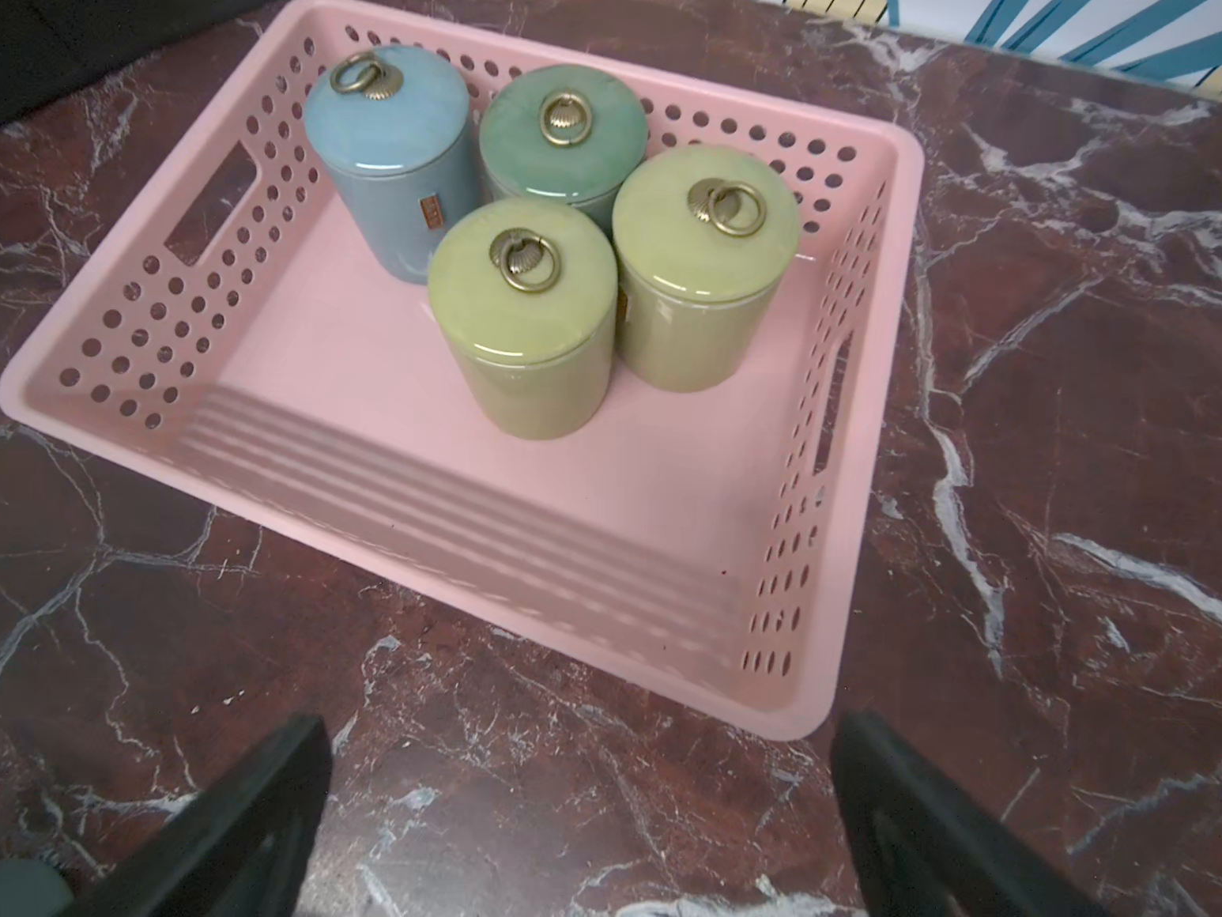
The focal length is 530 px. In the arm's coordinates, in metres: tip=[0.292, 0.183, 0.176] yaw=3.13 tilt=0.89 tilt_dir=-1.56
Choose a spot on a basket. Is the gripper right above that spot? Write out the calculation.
Basket: at (229, 358)
Spot straight below the gripper: (586, 713)
Offset right in the image ≈ -0.209 m
Offset up in the image ≈ 0.172 m
Image right, in the arm's axes = (cos(yaw), sin(yaw)) = (cos(3.13), sin(3.13)) = (-1.000, 0.012)
Image up, in the arm's axes = (-sin(yaw), cos(yaw)) = (-0.012, -1.000)
Move = offset right × image right + offset up × image up = -0.209 × (-1.000, 0.012) + 0.172 × (-0.012, -1.000) = (0.207, -0.175) m
Goal = tip + move = (0.292, 0.183) + (0.207, -0.175) = (0.499, 0.008) m
Length of the move = √(0.207² + (-0.175)²) = 0.271 m
Lined up (within 0.02 m)? 0.271 ≥ 0.02, so no
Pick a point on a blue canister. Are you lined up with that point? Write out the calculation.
Blue canister: at (387, 115)
Spot straight below the gripper: (586, 713)
Offset right in the image ≈ -0.094 m
Offset up in the image ≈ 0.235 m
Image right, in the arm's axes = (cos(yaw), sin(yaw)) = (cos(3.13), sin(3.13)) = (-1.000, 0.012)
Image up, in the arm's axes = (-sin(yaw), cos(yaw)) = (-0.012, -1.000)
Move = offset right × image right + offset up × image up = -0.094 × (-1.000, 0.012) + 0.235 × (-0.012, -1.000) = (0.091, -0.236) m
Goal = tip + move = (0.292, 0.183) + (0.091, -0.236) = (0.383, -0.053) m
Length of the move = √(0.091² + (-0.236)²) = 0.253 m
Lined up (within 0.02 m)? 0.253 ≥ 0.02, so no
